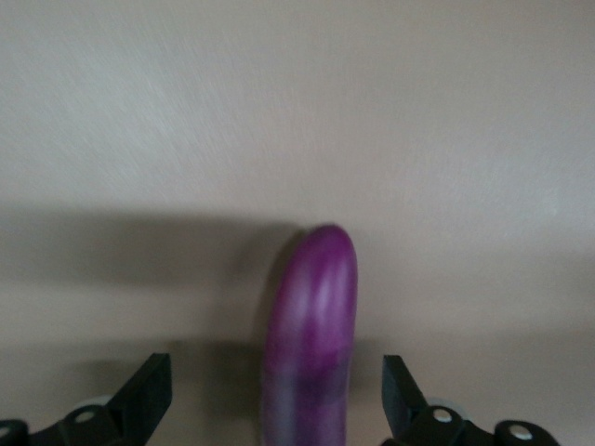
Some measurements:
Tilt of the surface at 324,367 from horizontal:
6°
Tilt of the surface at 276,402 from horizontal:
57°
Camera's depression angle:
70°
